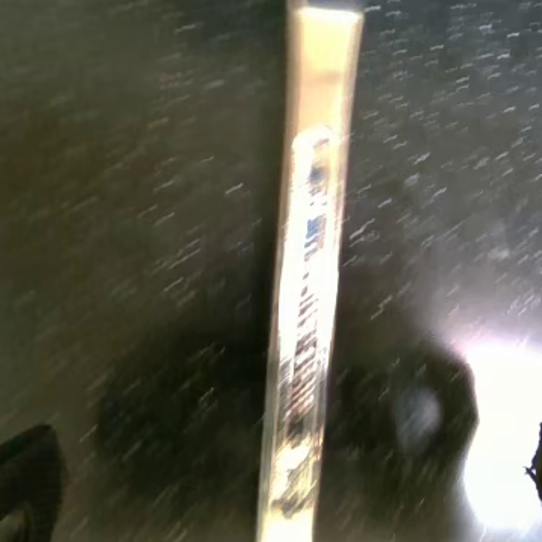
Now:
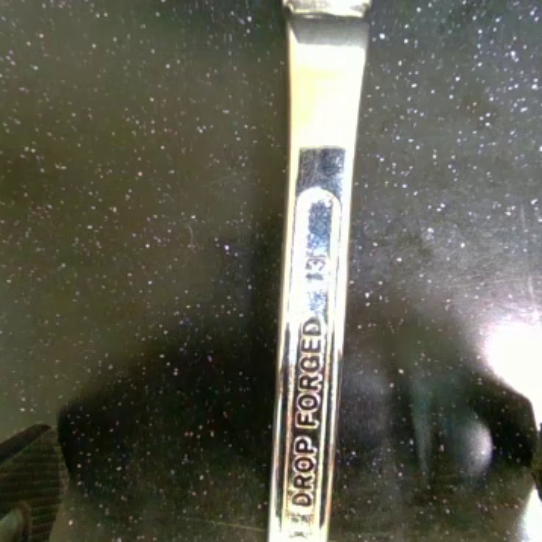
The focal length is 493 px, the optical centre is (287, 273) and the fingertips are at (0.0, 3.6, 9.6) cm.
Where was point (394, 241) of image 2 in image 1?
[383, 185]
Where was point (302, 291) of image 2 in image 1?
[301, 225]
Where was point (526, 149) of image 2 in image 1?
[496, 109]
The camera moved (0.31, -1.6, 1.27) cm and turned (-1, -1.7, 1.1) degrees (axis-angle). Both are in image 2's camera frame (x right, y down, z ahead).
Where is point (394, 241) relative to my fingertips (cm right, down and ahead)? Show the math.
In image 1: (383, 185)
Lens distortion: small
Corrected for the turn = (383, 185) rotated by (1, 1.7, -1.1) degrees = (397, 174)
Parallax in y = 174 − 241 = -67 px
Pixels from centre = 174 − 273 = -99 px
Depth = (focal length × move down − pixels from centre × move ahead) / parallax = (493 × (-1.6) − (-99) × 1.27) / (-67) = (-788.8 − (-125.73)) / (-67) = -663.07 / (-67) = 9.9 cm
Right of the camera = (x − centre x) × depth / focal length = (394 − 287) × 9.9 / 493 = 2.1 cm
Down from the camera = (y − centre y) × depth / focal length = (241 − 273) × 9.9 / 493 = -0.6 cm
From the fingertips = (right, down, depth) − fingertips = (2.1, -0.6, 9.9) − (0.0, 3.6, 9.6) = (2.1, -4.2, 0.3) cm
Is that point where the fingertips would close? no
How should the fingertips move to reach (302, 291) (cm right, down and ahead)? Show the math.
In image 1: (301, 225)
Lens distortion: small
Corrected for the turn = (301, 225) rotated by (1, 1.7, -1.1) degrees = (315, 216)
Parallax in y = 216 − 291 = -75 px
Pixels from centre = 216 − 273 = -57 px
Depth = (focal length × move down − pixels from centre × move ahead) / parallax = (493 × (-1.6) − (-57) × 1.27) / (-75) = (-788.8 − (-72.39)) / (-75) = -716.41 / (-75) = 9.6 cm
Right of the camera = (x − centre x) × depth / focal length = (302 − 287) × 9.6 / 493 = 0.3 cm
Down from the camera = (y − centre y) × depth / focal length = (291 − 273) × 9.6 / 493 = 0.4 cm
From the fingertips = (right, down, depth) − fingertips = (0.3, 0.4, 9.6) − (0.0, 3.6, 9.6) = (0.3, -3.2, 0.0) cm
Is that point where the fingertips would close? no
